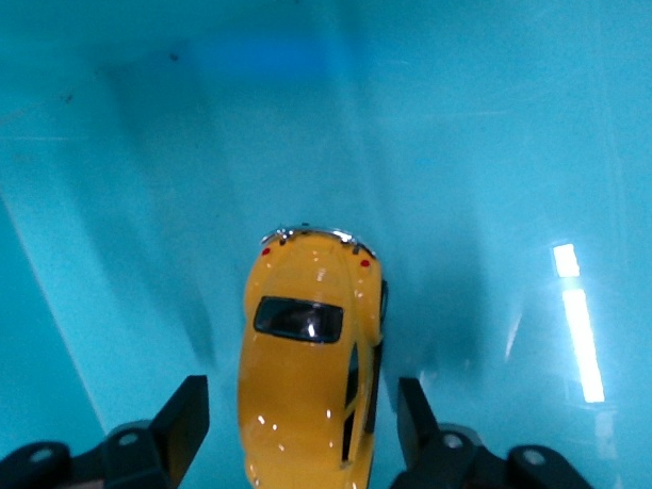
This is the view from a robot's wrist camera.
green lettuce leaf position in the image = not in the image
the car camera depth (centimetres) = 12.0
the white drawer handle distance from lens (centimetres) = no white drawer handle in this image
